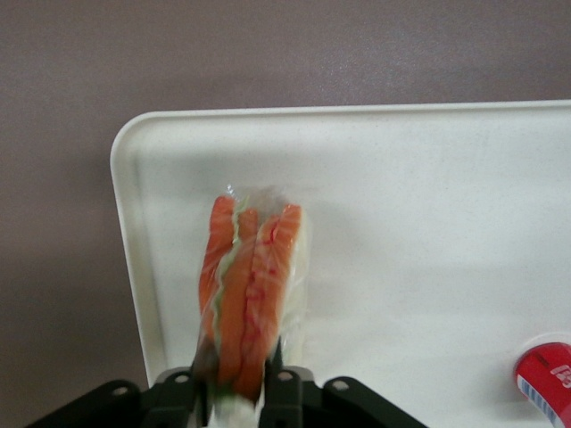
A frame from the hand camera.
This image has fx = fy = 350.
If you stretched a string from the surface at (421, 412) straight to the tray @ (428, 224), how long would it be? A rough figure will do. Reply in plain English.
Best guess: 15 cm.
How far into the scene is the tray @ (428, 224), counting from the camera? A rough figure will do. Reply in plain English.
Somewhere near 22 cm.
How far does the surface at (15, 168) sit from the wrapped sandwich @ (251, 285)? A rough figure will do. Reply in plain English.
They're about 20 cm apart.
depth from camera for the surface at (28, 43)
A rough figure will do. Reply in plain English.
Estimated at 21 cm.
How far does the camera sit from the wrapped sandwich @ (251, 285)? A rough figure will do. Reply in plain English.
The wrapped sandwich @ (251, 285) sits about 14 cm away.
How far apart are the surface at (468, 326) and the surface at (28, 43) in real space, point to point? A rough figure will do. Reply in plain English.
I get 34 cm.
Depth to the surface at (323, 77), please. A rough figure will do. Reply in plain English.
Close to 20 cm.
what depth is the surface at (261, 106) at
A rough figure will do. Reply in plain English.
Estimated at 21 cm.
